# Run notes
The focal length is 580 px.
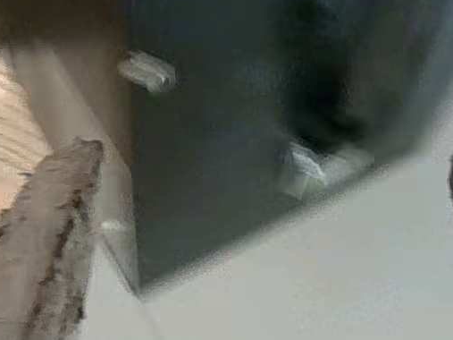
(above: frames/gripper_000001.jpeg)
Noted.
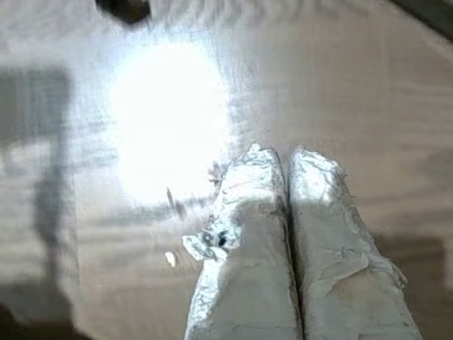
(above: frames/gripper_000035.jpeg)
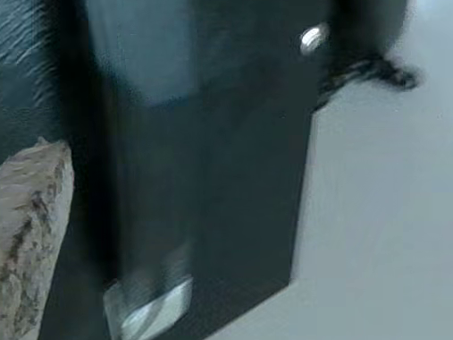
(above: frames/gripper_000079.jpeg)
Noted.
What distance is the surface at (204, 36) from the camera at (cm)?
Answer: Depth: 15.9 cm.
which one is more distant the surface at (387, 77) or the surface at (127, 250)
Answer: the surface at (387, 77)
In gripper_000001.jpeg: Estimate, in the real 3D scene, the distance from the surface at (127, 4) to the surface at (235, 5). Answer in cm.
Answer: They're about 2.8 cm apart.
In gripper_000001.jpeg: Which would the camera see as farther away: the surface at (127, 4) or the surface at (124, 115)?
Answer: Farther: the surface at (124, 115)
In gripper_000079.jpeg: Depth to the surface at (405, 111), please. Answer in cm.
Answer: Close to 39.1 cm.
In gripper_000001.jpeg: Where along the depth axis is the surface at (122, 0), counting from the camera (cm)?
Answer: It's about 12.8 cm away.
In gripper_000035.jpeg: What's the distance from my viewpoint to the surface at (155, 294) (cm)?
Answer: Close to 58.6 cm.
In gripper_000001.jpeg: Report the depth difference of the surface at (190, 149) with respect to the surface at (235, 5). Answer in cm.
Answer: Around 3.5 cm deeper.
